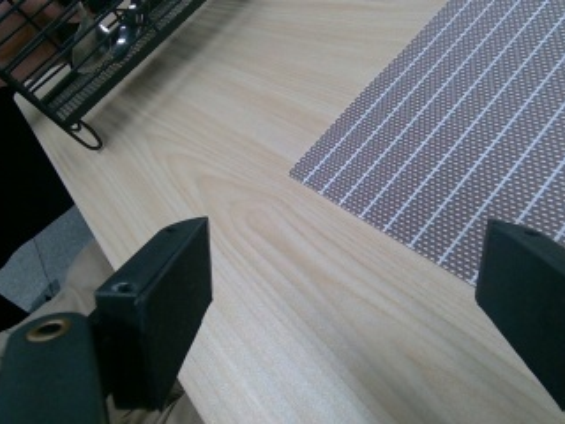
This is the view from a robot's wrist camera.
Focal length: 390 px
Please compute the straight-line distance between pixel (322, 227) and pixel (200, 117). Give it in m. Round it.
0.14 metres.
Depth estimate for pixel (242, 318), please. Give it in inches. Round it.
6 inches.
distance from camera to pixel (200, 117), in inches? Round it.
10 inches.
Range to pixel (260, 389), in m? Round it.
0.14 metres.
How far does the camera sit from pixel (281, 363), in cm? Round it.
14 centimetres.
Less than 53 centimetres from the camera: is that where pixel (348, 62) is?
Yes.
